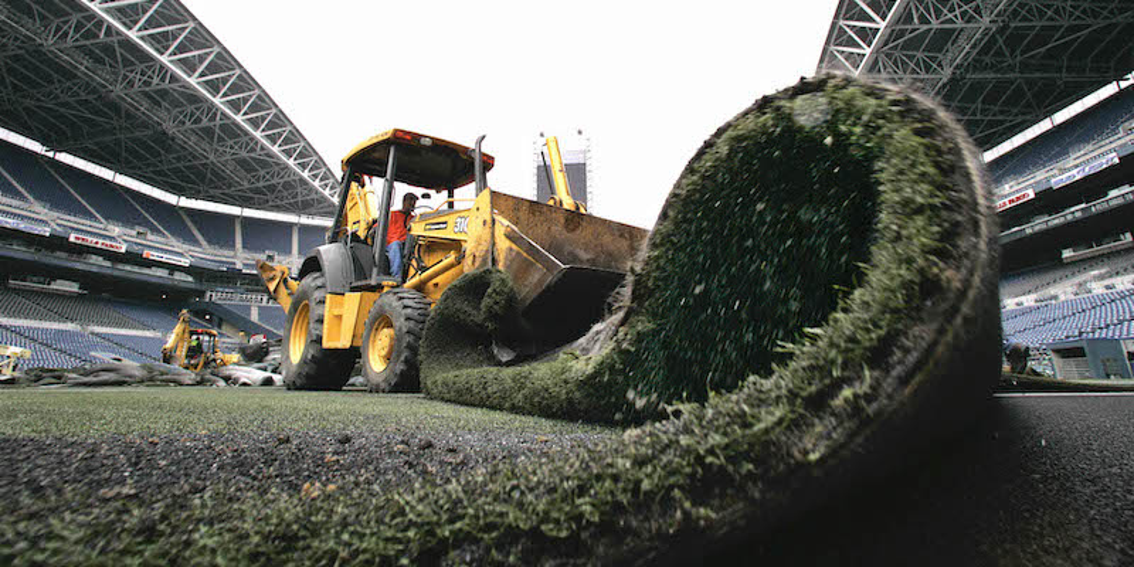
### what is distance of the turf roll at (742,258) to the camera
Around 9.3 ft.

